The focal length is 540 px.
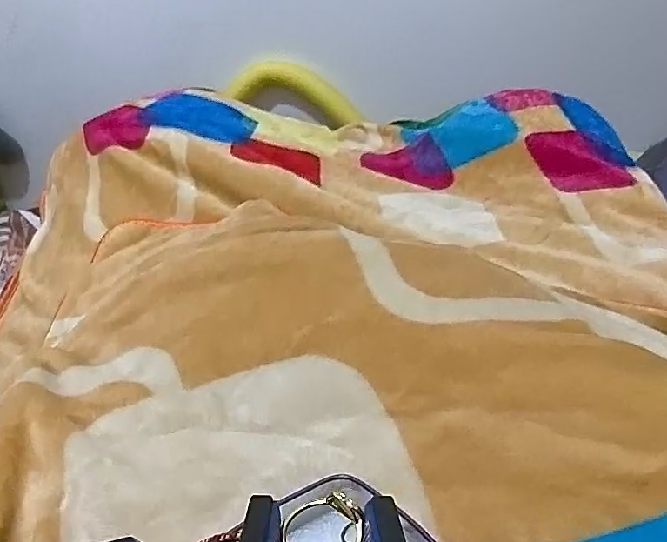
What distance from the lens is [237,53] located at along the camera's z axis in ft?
4.449

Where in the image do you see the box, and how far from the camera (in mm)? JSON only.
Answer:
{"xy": [422, 534], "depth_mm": 153}

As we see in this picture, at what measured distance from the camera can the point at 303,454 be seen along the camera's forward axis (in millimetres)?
224

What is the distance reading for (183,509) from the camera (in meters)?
0.210

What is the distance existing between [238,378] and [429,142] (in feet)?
1.652

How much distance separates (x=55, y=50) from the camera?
1.374m

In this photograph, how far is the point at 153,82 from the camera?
1.420 m

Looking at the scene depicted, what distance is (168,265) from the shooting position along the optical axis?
0.340m

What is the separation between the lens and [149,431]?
25.2 cm

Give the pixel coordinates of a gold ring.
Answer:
[322, 531]

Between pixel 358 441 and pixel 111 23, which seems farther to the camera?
pixel 111 23

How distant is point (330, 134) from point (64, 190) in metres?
0.371

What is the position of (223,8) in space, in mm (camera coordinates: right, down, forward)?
(-276, -710, 1289)

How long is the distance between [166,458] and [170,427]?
0.81 inches

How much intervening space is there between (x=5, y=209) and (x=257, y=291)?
1.806 m

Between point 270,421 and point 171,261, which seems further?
point 171,261

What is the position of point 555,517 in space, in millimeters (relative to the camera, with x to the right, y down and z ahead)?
(84, 87, 171)

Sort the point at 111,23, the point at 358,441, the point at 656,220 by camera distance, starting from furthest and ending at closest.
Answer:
the point at 111,23, the point at 656,220, the point at 358,441

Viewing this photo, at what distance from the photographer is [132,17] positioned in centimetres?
131.4
